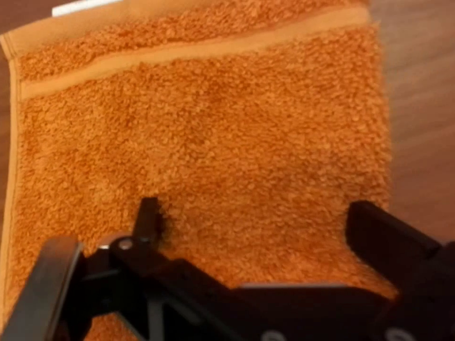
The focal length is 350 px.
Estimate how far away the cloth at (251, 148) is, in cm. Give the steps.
True span ≈ 19.9 cm
Opposite edges: (9, 171), (389, 135)
Span in pixels = √((389 - 9)² + (171 - 135)²) = 382 px
Distance from the camera = focal length · true span / span in pixels = 350 · 19.9 / 382 = 18.2 cm
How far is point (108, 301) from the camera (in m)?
0.113
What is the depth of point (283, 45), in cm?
17.9
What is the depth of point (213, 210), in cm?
16.8
